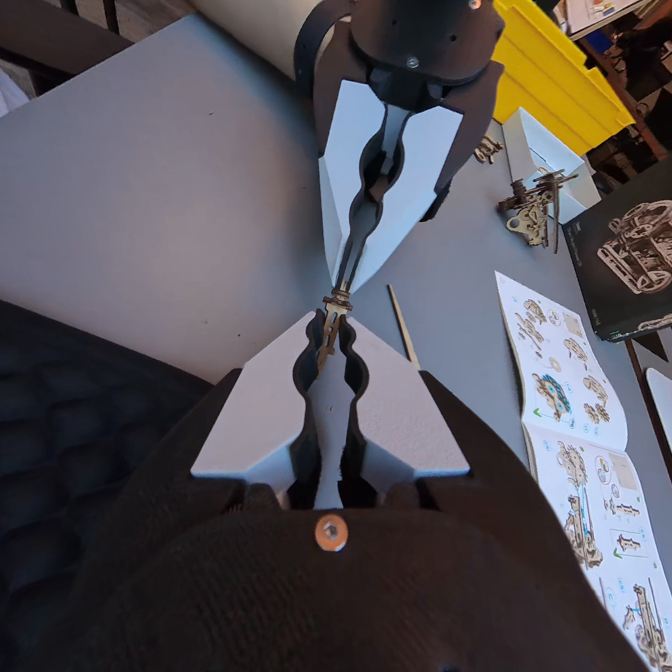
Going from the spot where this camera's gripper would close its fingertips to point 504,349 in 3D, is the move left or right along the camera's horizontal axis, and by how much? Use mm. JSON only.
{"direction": "right", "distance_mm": 149}

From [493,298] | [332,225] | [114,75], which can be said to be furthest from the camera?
[493,298]

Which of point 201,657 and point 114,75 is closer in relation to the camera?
point 201,657

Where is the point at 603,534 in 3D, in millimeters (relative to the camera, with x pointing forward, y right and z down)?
(209, 199, 148)

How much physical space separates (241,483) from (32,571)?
75mm

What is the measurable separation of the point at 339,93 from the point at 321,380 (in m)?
0.148

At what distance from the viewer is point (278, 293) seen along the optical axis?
0.559ft

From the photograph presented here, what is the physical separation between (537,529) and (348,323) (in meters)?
0.086

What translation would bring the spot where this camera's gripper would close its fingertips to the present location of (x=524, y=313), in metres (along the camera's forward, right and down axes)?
(0.128, 0.189, -0.009)

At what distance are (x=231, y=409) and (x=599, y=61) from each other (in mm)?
4574

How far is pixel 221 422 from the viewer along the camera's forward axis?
0.076 meters

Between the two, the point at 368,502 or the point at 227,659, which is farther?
the point at 368,502

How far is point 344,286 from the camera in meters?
0.148

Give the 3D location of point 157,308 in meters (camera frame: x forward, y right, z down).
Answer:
(0.138, -0.087, -0.014)

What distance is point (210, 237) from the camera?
165 mm

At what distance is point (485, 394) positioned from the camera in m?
0.215

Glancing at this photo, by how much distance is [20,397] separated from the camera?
0.092 meters

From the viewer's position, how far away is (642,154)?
1.769m

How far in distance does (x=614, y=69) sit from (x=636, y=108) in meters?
1.755

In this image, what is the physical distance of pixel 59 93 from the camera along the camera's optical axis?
158 mm

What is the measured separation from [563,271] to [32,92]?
129.5 centimetres

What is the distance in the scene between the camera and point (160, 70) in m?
0.197

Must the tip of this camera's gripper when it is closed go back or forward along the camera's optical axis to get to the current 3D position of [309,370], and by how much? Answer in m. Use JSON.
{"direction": "back", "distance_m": 0.050}

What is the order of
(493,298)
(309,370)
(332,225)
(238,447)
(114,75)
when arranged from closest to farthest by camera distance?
(238,447), (309,370), (332,225), (114,75), (493,298)

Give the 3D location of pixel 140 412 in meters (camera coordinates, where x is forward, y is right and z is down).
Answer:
(0.104, -0.072, 0.028)

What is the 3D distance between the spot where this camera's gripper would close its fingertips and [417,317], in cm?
8.9

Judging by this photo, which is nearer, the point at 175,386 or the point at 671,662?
the point at 175,386
